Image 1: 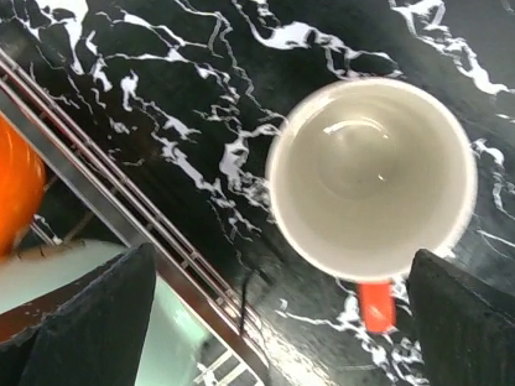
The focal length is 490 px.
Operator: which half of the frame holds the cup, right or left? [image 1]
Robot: right
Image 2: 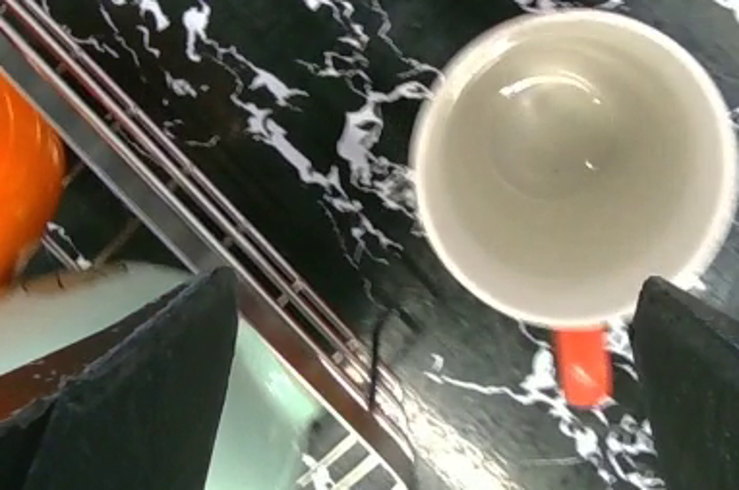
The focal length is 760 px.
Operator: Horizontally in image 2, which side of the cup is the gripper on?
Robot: left
